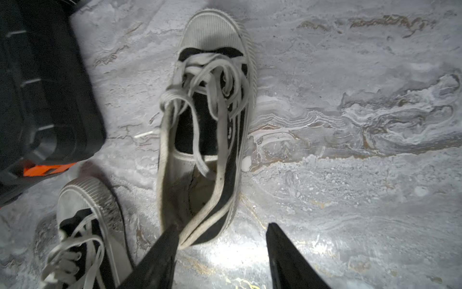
Input: How far laterally do the gripper fingers have to travel to be aligned with the shoe @ (89,260), in cm?
Output: Roughly 17.2 cm to the left.
Input: How far laterally do the gripper fingers have to travel to be aligned with the sneaker @ (198,143), in cm?
Output: Roughly 2.6 cm to the left.
Input: How far ahead along the tool axis is the sneaker @ (198,143) from the TCP, in cm?
Output: Looks like 7.7 cm.
Input: Along the line the hand is pointing, how far ahead of the fingertips does the shoe @ (89,260) lie, in cm?
Output: The shoe @ (89,260) is 5.6 cm ahead.
